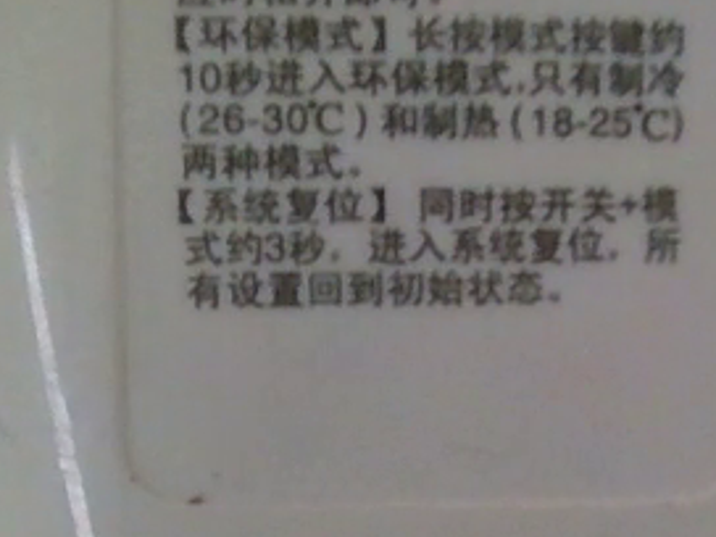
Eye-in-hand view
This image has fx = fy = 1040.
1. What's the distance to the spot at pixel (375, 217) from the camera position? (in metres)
0.058 metres
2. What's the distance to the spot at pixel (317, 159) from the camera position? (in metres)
0.058 metres
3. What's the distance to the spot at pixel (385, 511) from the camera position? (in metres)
0.057 metres
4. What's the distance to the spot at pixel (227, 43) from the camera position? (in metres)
0.058 metres
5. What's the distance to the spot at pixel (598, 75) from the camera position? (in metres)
0.059 metres
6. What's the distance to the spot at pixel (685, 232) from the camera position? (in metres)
0.058 metres
